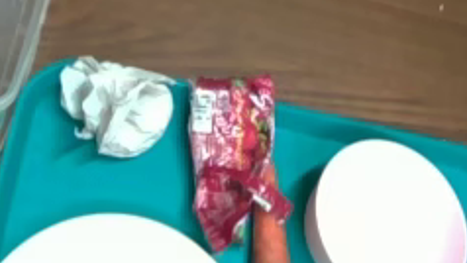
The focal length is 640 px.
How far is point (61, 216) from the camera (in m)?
0.438
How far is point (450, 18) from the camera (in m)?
0.620
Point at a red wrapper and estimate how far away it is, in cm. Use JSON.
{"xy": [230, 103], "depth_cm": 47.7}
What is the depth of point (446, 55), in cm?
59.7
